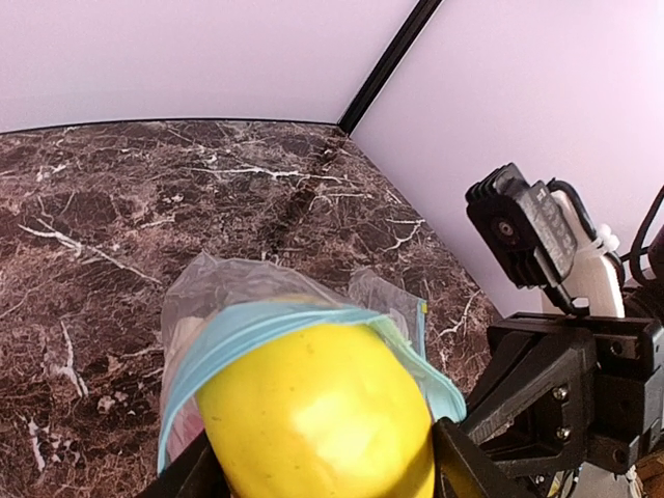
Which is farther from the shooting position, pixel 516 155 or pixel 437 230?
pixel 437 230

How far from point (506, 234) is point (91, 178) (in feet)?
1.379

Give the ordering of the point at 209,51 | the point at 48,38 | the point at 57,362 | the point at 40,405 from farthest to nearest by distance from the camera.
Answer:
the point at 209,51, the point at 48,38, the point at 57,362, the point at 40,405

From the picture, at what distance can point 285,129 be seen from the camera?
64.9 cm

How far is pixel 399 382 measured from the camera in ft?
0.259

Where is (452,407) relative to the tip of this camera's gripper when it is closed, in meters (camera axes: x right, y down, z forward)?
(0.047, 0.006, 0.029)

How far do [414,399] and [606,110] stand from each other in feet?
2.176

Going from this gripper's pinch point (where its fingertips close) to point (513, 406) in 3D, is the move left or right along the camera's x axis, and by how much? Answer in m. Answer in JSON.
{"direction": "right", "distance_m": 0.073}

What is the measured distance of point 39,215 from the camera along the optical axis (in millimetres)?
291

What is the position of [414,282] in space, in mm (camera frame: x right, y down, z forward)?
(139, 49, 529)

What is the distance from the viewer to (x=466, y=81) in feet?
2.065

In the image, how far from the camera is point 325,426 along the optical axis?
65 millimetres

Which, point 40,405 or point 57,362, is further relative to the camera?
point 57,362

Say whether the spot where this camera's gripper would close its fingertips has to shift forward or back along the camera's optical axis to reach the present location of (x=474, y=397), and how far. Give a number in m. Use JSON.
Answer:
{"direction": "forward", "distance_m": 0.042}

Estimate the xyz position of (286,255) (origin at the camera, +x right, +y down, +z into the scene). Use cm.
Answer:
(-4.4, 0.7, 43.6)

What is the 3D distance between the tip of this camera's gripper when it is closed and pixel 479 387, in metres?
0.081

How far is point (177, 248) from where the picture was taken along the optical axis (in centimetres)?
36.2

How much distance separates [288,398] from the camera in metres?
0.067

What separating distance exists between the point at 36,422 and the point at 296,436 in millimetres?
263

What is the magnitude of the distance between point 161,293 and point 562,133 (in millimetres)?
673

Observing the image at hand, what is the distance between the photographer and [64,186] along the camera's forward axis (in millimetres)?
328

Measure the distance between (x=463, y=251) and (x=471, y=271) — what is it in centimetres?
4.4

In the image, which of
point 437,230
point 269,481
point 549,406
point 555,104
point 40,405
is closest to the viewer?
point 269,481

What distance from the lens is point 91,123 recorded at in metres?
0.407

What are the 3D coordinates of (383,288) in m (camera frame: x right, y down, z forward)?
(0.081, 0.051, 0.470)

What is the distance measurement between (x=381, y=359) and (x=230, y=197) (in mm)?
408

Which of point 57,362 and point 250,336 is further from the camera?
point 57,362
